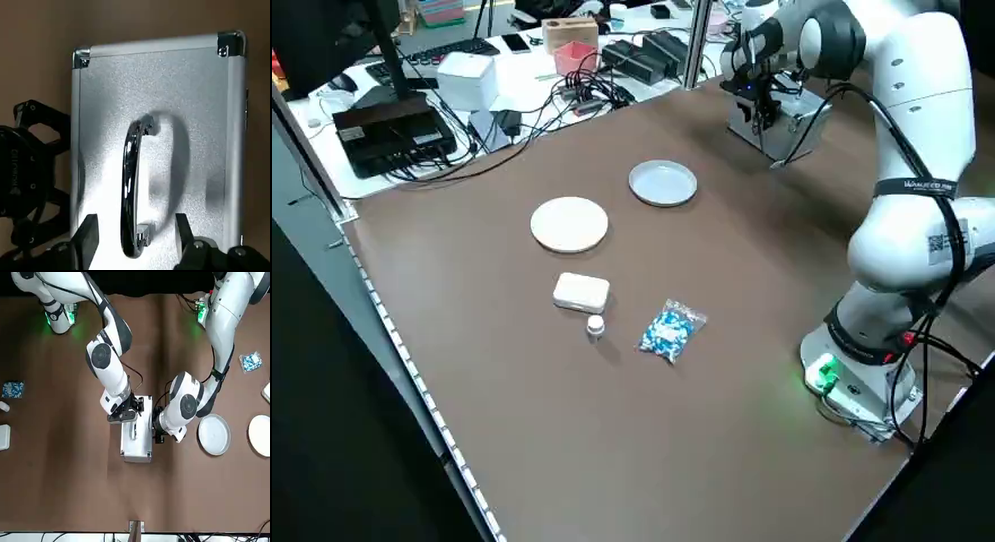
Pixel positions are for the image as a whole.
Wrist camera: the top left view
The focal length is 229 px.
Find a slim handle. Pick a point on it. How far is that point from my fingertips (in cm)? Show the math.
Where the fingertips would meet: at (137, 222), depth: about 15.6 cm
Slim handle: at (133, 188), depth: about 14.8 cm
Ahead = object depth - fingertip depth = 14.8 - 15.6 = -0.8 cm
Right of the fingertips: about -0.2 cm
Down from the fingertips: about -2.5 cm
Distance = sqrt(ahead^2 + right^2 + down^2) = sqrt((-0.8)^2 + (-0.2)^2 + (-2.5)^2) = 2.6 cm
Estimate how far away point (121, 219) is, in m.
0.15
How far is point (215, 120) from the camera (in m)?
0.18
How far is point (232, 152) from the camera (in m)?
0.17
